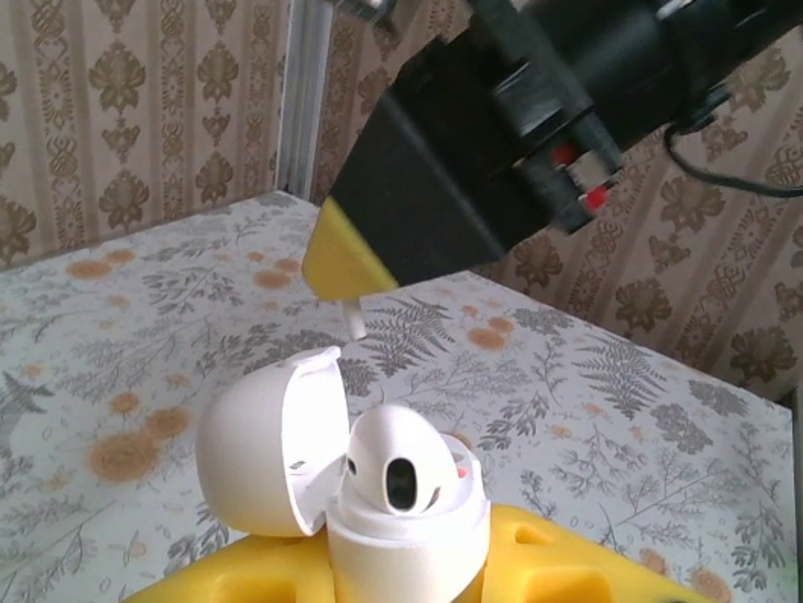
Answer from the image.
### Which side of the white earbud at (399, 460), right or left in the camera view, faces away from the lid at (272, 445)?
Right

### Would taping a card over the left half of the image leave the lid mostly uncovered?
No

